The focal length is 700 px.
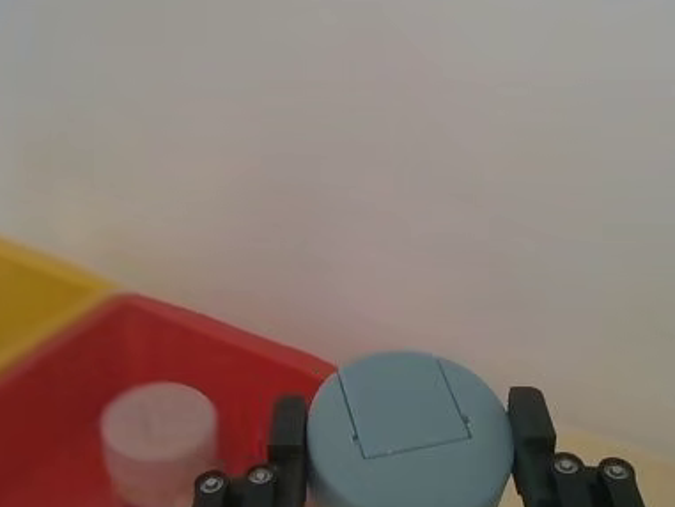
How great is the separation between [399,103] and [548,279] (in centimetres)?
12.8

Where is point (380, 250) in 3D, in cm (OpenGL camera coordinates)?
(2.6, 0.2, -42.6)

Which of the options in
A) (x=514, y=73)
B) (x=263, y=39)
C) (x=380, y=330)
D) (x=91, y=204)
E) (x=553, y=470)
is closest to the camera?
(x=553, y=470)

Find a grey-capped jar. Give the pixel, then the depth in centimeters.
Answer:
(404, 447), 15.4 centimeters

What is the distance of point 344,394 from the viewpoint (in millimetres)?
164

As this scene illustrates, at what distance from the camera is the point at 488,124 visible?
36.6 centimetres

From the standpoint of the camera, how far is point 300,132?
416mm

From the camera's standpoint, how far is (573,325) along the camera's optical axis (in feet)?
1.287

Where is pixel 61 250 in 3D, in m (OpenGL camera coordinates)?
(-0.213, 0.002, -0.551)

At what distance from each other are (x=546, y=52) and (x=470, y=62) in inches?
1.54

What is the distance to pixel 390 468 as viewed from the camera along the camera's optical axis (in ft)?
0.494

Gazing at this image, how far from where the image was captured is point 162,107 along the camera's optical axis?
1.484 feet

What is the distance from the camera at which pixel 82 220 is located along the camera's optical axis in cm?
52.8

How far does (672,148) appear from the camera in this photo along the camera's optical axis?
33.1 centimetres

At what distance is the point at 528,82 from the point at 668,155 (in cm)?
7.7

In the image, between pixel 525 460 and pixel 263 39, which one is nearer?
pixel 525 460

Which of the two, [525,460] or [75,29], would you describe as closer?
[525,460]

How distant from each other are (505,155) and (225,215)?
0.629 ft
